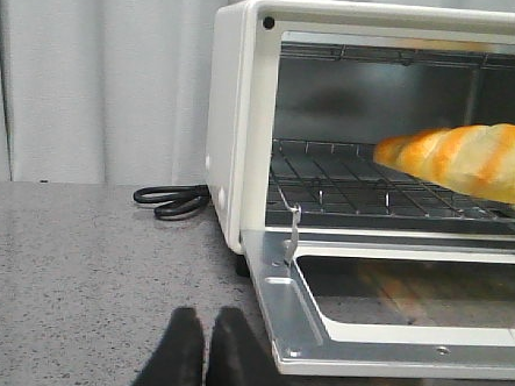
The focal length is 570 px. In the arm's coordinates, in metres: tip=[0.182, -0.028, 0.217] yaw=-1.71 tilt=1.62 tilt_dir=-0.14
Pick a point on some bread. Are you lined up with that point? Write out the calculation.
Bread: pixel (496, 162)
Going straight down, the gripper lands: below the image
Gap right in the image ≈ 0.208 m
Gap up in the image ≈ 0.284 m
Image right, in the arm's axes = (cos(yaw), sin(yaw)) = (cos(-1.71), sin(-1.71)) = (-0.139, -0.990)
Image up, in the arm's axes = (-sin(yaw), cos(yaw)) = (0.990, -0.139)
Move = gap right × image right + gap up × image up = 0.208 × (-0.139, -0.990) + 0.284 × (0.990, -0.139) = (0.252, -0.245) m
Target = tip + move = (0.182, -0.028) + (0.252, -0.245) = (0.434, -0.273) m
Distance to move = √(0.252² + (-0.245)²) = 0.351 m
Lined up (within 0.02 m)? 0.351 ≥ 0.02, so no
